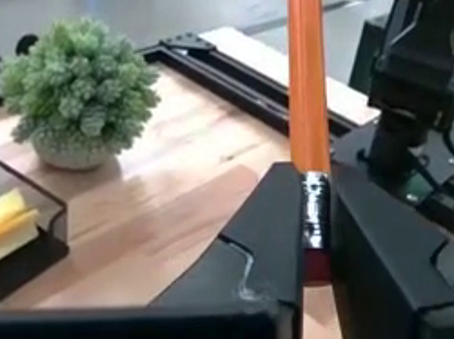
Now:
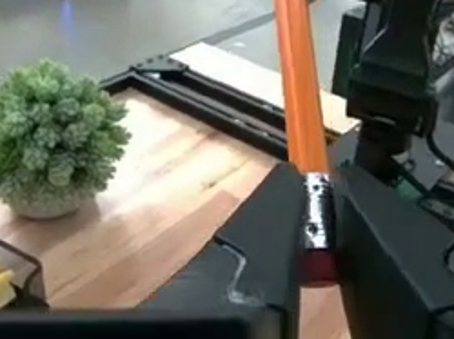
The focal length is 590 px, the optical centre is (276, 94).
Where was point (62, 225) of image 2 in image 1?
[86, 177]
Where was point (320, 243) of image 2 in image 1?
moved
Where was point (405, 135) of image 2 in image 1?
[423, 129]
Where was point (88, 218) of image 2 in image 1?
[110, 174]
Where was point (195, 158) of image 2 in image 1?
[215, 132]
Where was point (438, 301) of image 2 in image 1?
on the gripper
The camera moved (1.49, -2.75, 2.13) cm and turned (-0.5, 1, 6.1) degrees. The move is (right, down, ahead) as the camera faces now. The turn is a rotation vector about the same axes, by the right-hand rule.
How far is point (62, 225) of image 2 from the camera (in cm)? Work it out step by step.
In image 1: (86, 177)
Lens distortion: small
With the camera's turn undone = (86, 177) rotated by (0.5, -1, -6.1) degrees = (85, 193)
Parallax in y = 193 - 225 = -32 px
Pixels from centre = 193 - 94 = 99 px
Depth = (focal length * move down - pixels from centre * move ahead) / parallax = (590 * (-2.75) - 99 * 2.13) / (-32) = (-1622.5 - 210.87) / (-32) = -1833.37 / (-32) = 57.3 cm
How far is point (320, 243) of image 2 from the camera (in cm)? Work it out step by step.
In image 1: it moved, so can't triangulate
Estimated depth ≈ 9.7 cm
